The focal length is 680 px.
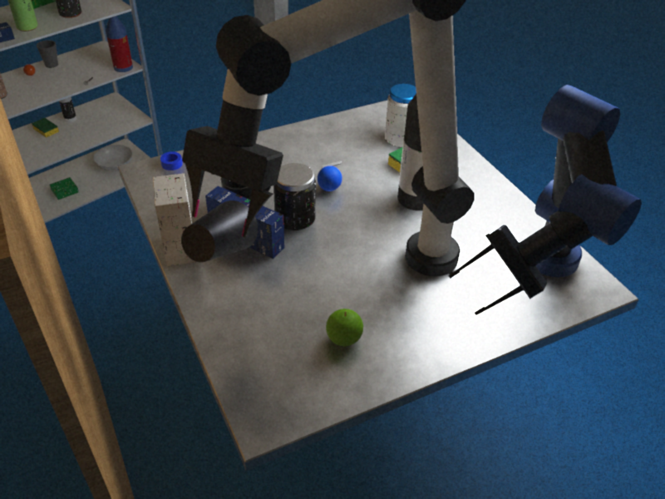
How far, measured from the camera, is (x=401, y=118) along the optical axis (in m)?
1.612

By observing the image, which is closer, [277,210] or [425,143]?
[425,143]

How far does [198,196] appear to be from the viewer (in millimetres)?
1081

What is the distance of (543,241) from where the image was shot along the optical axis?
1.092m

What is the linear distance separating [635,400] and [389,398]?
47.46 inches

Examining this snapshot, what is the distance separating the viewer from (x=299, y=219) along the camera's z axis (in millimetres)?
1412

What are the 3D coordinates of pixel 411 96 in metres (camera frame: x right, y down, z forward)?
(0.185, -0.358, 1.588)

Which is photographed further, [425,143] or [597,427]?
[597,427]

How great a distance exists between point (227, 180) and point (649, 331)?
1518mm

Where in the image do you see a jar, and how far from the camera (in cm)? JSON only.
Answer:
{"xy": [296, 196], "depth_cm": 137.0}

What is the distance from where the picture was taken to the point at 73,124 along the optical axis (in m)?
2.609

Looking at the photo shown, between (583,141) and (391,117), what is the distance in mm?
622

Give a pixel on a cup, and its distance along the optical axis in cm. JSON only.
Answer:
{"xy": [219, 233], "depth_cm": 103.7}

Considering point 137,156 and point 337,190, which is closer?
point 337,190

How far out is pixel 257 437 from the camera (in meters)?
1.076

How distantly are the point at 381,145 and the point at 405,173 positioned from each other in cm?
25.0

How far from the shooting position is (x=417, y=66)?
1.046 meters

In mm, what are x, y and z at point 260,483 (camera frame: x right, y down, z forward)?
(-190, 618, 1795)

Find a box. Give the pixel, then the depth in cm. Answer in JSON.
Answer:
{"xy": [172, 215], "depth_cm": 127.0}

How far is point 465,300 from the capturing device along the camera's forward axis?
130.1cm

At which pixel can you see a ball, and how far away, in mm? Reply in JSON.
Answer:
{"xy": [329, 178], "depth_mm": 1499}
